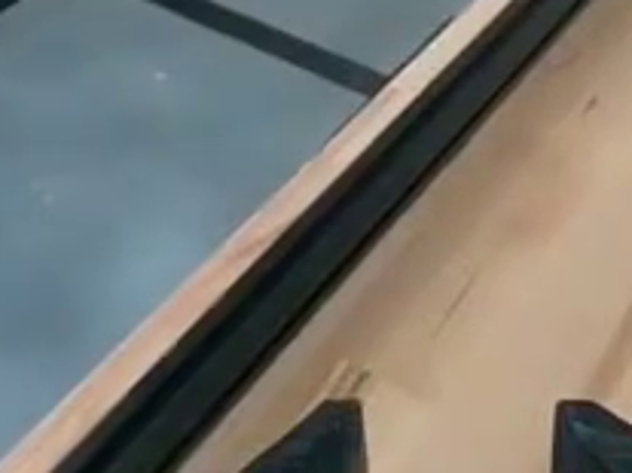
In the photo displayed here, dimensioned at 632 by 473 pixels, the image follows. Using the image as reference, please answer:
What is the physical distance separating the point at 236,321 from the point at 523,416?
0.095 m

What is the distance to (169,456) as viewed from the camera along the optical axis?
0.292 meters

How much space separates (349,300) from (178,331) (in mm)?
62

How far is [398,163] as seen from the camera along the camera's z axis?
0.368m

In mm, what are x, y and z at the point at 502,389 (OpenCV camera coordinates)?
(60, 49, 310)

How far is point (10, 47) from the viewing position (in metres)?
1.845

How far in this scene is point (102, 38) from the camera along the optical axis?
73.31 inches

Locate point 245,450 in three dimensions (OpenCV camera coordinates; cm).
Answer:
(-2.1, 6.4, 29.7)

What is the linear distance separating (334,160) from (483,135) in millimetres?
68

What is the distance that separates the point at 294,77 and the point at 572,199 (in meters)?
1.437

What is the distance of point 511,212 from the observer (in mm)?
363

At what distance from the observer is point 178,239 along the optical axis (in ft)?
4.954

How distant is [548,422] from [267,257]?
0.343ft

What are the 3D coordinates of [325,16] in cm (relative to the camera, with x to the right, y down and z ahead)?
(2.2, -41.4, 189.6)

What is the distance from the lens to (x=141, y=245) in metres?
1.503

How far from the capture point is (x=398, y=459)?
0.293 m

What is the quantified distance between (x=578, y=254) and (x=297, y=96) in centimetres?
141.1

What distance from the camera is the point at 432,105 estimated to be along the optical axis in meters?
0.390
